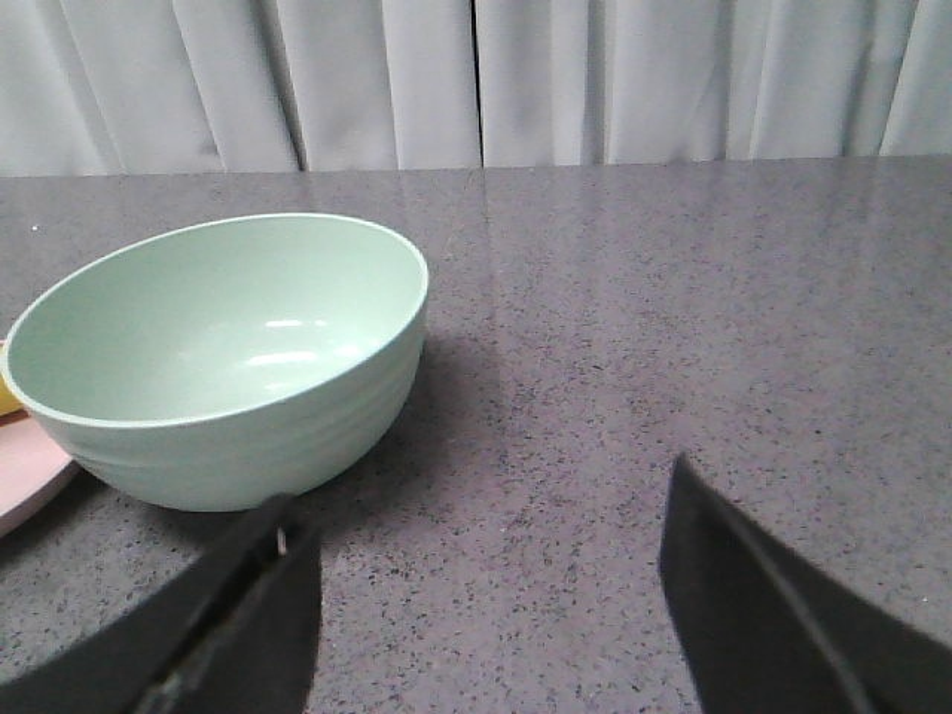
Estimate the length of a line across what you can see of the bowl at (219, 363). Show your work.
Real size ~ 16.5 cm
Edges: (38, 419), (425, 307)
Size in pixels = sqrt((425 - 38)**2 + (419 - 307)**2) = 403 px
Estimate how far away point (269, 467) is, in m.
0.312
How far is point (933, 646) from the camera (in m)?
0.070
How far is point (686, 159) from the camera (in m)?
0.746
